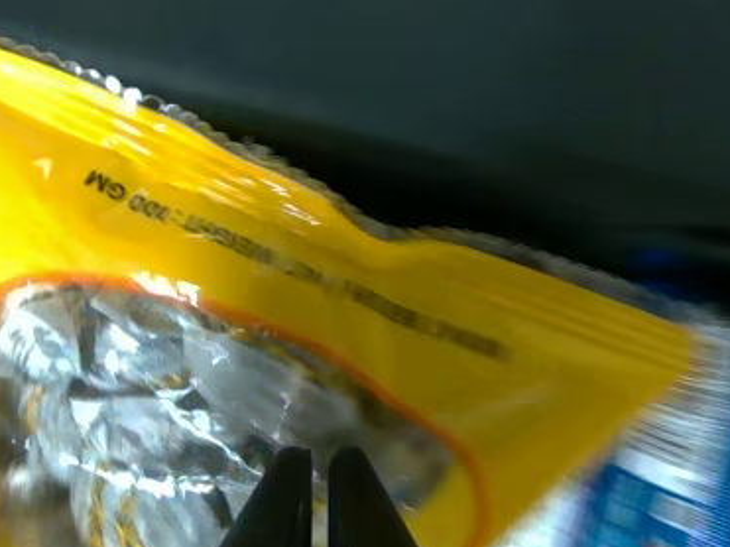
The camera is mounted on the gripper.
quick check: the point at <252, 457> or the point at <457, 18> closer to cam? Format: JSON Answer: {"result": "point at <252, 457>"}
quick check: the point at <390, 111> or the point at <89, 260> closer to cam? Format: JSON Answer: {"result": "point at <89, 260>"}
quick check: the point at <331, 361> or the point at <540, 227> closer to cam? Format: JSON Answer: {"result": "point at <331, 361>"}
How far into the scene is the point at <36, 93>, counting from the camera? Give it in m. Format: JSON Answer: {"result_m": 0.112}
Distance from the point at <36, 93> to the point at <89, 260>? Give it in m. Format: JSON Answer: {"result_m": 0.033}
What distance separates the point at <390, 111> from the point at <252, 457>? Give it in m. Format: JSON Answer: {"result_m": 0.098}
